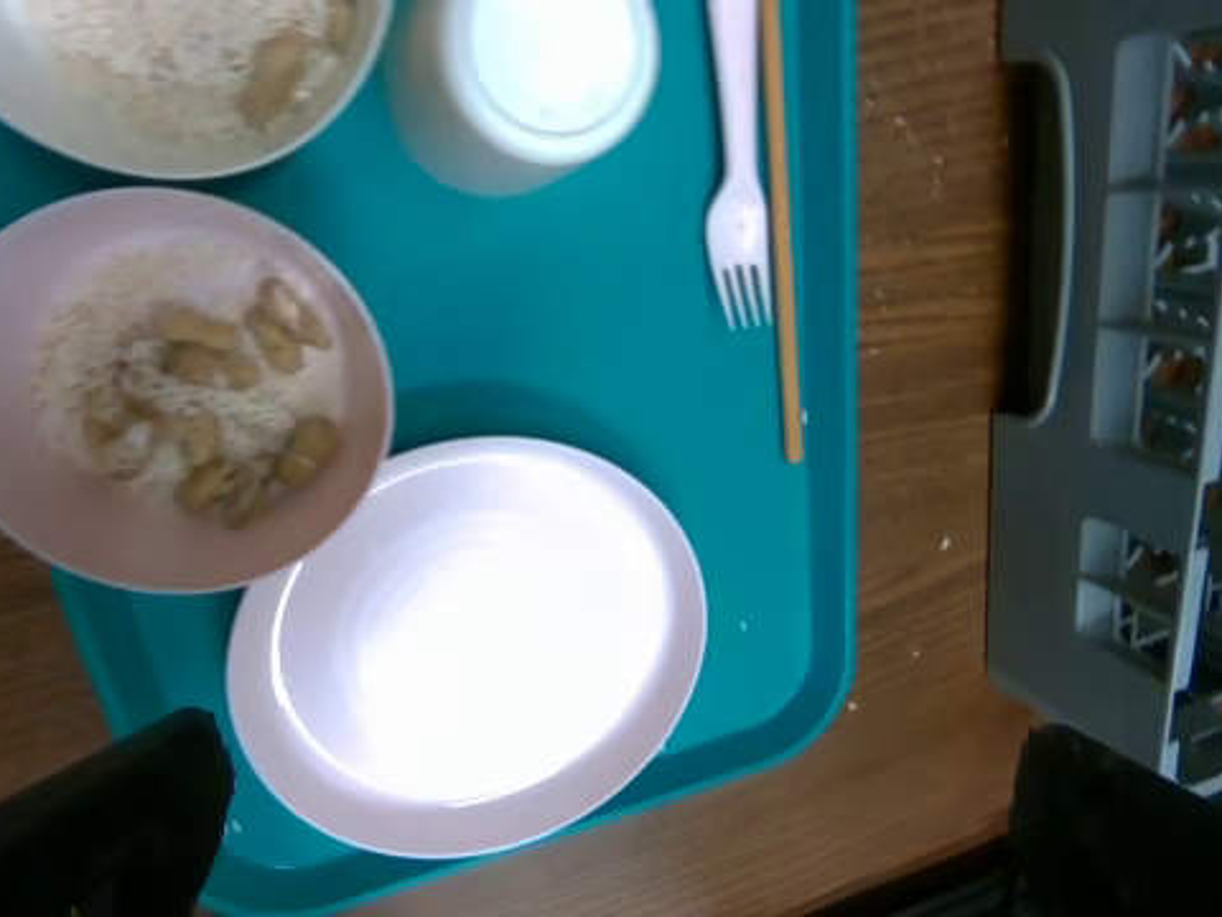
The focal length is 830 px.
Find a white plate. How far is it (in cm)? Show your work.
Position in the image: (464, 661)
Edge pixels: (297, 816), (647, 493)
Span in pixels = √((647 − 297)² + (816 − 493)²) = 476 px
Real span ≈ 18.7 cm
Depth = focal length × real span / span in pixels = 830 × 18.7 / 476 = 32.6 cm
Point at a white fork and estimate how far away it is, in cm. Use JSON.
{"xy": [737, 217], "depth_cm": 31.4}
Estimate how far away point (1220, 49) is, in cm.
26.4
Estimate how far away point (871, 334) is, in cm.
36.0
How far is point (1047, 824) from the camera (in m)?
0.09
